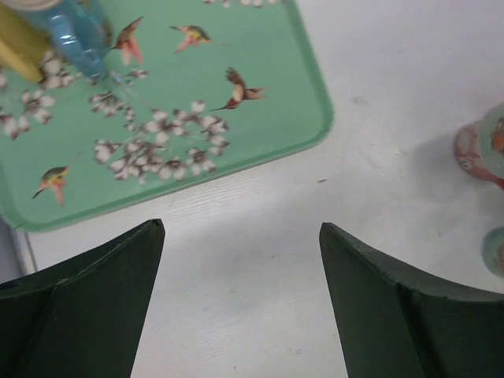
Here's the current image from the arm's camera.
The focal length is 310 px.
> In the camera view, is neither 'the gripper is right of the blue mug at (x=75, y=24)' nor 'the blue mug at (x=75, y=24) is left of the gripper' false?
Yes.
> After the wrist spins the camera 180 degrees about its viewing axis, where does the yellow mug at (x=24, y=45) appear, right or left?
Right.
